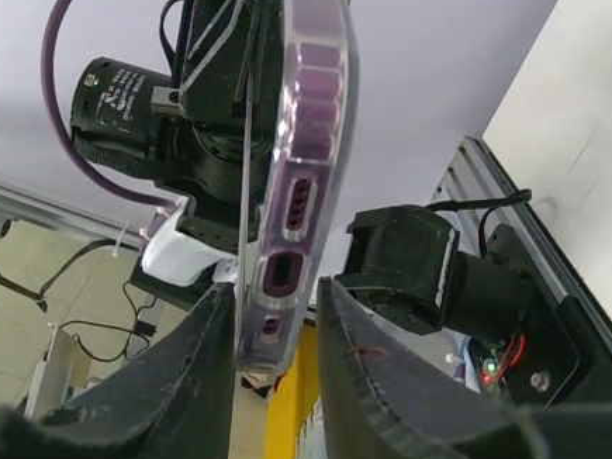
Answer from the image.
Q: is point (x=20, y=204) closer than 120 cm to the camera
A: yes
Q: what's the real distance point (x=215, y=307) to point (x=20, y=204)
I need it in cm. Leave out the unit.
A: 78
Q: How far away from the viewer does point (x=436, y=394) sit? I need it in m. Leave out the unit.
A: 0.08
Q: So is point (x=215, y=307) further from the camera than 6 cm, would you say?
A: yes
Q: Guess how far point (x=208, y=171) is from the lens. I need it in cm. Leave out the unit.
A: 35
